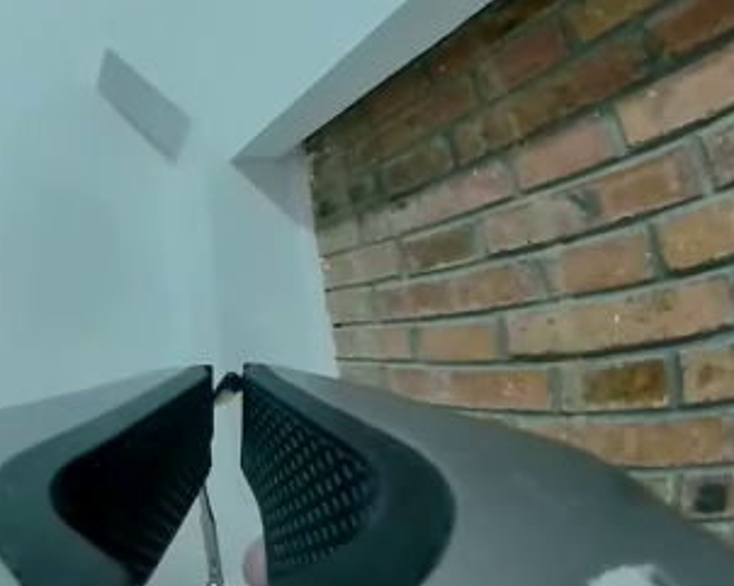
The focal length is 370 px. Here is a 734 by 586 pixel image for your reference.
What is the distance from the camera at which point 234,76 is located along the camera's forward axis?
0.508 metres

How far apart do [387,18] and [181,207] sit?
0.474 meters

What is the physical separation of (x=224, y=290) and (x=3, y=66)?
0.608m

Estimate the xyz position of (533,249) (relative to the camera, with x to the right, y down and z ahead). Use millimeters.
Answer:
(189, -42, 427)

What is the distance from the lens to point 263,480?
0.337 ft

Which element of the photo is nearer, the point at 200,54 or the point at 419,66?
the point at 419,66

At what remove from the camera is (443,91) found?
1.524ft

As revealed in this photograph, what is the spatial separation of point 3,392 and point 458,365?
0.655 meters

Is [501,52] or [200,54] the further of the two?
[200,54]

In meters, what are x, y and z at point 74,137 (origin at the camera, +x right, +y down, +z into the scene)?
(-0.503, -0.254, 0.459)

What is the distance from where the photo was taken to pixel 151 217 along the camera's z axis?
551mm

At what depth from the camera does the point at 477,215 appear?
466mm

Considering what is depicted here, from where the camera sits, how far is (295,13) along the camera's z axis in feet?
1.297

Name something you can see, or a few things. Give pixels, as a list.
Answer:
- brick wall [674, 183]

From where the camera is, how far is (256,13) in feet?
1.454

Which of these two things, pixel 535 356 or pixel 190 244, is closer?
pixel 535 356

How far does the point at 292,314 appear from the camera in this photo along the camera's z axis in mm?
645

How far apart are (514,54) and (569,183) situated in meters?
0.167
